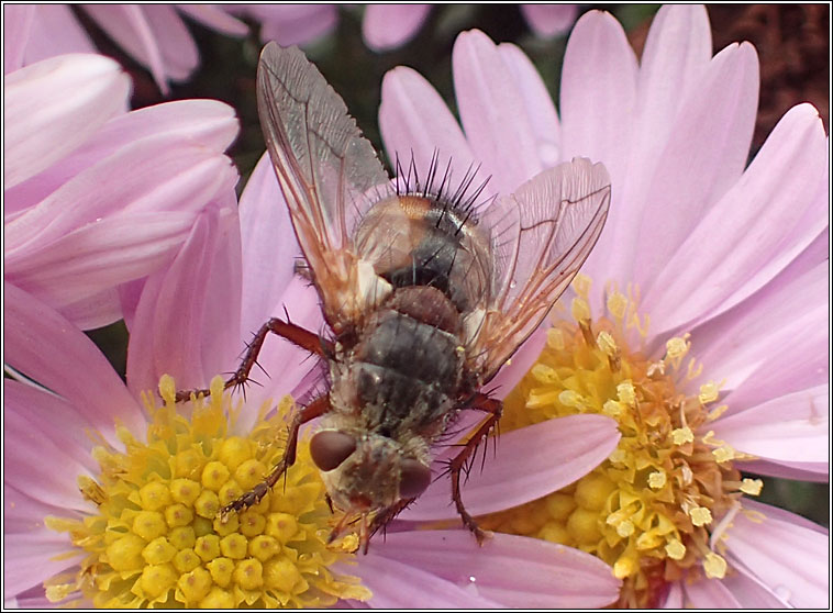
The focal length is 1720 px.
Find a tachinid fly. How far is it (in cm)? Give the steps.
Position in the image: (407, 293)
Endpoints: (292, 47), (407, 504)
Size in pixels = sqrt((407 - 292)^2 + (504 - 47)^2) = 471 px
Physical size: about 1.5 cm
Distance = focal length * physical size / size in pixels = 1720 * 1.5 / 471 = 5.5 cm
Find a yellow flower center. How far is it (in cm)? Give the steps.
Position in the image: (186, 526)
Endpoints: (47, 517), (353, 544)
Size in pixels = sqrt((353 - 47)^2 + (544 - 517)^2) = 307 px
Physical size: about 1.0 cm
Distance = focal length * physical size / size in pixels = 1720 * 1.0 / 307 = 5.6 cm
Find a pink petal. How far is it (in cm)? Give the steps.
Position in the image: (698, 159)
Endpoints: (652, 318), (751, 45)
Size in pixels = sqrt((751 - 652)^2 + (318 - 45)^2) = 290 px
Physical size: about 1.0 cm
Distance = focal length * physical size / size in pixels = 1720 * 1.0 / 290 = 5.9 cm
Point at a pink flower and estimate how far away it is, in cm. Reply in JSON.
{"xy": [102, 184], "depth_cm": 5.2}
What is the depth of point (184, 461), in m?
0.057
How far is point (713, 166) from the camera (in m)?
0.061
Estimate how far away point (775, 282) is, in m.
0.061
